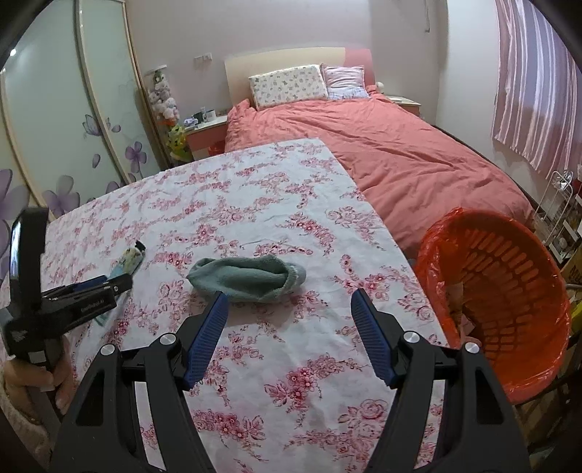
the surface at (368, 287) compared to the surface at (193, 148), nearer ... surface at (368, 287)
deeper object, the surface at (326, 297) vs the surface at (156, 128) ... surface at (156, 128)
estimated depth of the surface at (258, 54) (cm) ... 153
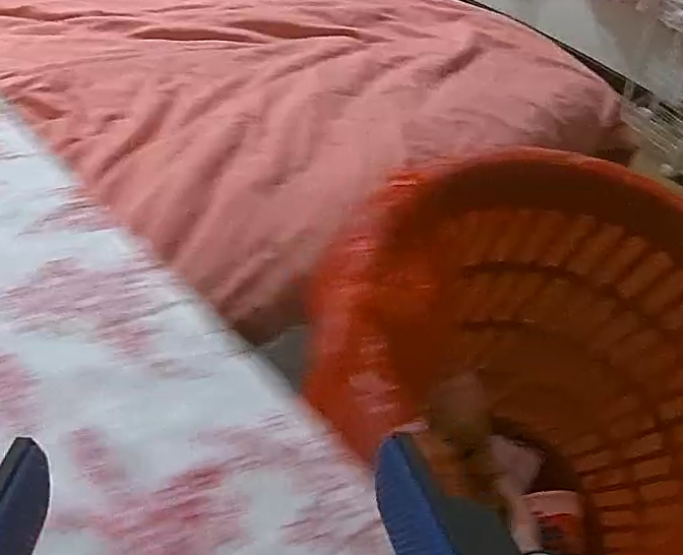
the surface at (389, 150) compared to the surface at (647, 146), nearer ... surface at (389, 150)
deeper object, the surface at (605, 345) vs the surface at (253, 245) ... surface at (253, 245)
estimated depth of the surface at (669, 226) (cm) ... 34
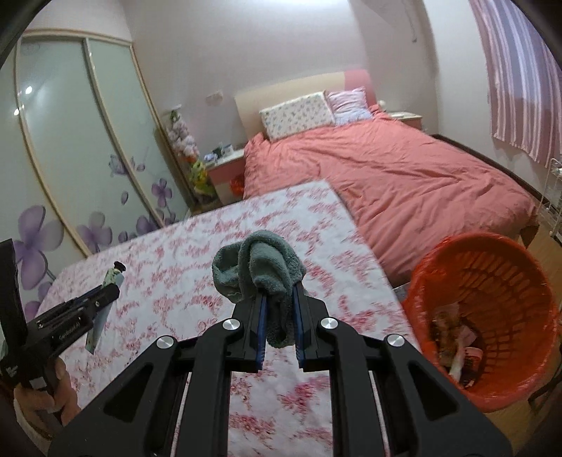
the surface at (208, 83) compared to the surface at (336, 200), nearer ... surface at (336, 200)
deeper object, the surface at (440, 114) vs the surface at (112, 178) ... surface at (440, 114)
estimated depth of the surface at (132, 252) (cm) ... 49
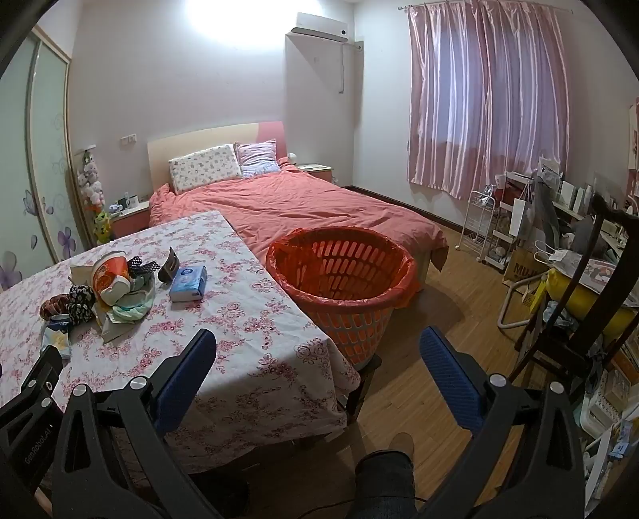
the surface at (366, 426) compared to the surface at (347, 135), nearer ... surface at (366, 426)
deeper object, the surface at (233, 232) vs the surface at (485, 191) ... surface at (485, 191)
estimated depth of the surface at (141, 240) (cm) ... 51
